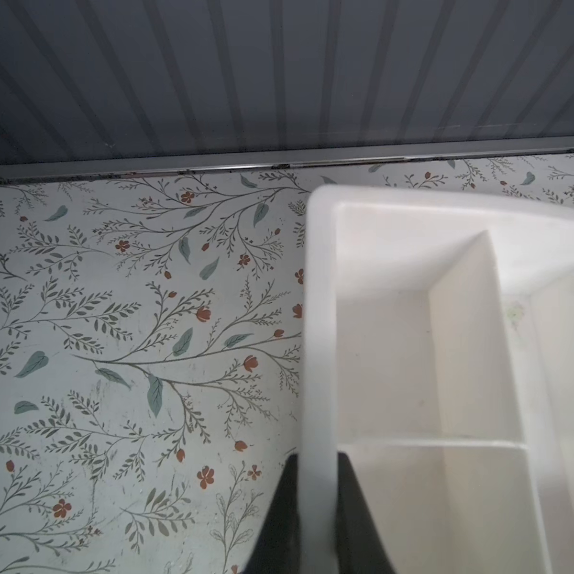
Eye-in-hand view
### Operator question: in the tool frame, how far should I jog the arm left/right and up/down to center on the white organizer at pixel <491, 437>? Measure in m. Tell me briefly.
Shift 0.072 m to the right and 0.023 m down.

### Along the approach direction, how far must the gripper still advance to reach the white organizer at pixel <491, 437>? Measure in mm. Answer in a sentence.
The axial distance from the jaws to the white organizer at pixel <491, 437> is 28 mm.

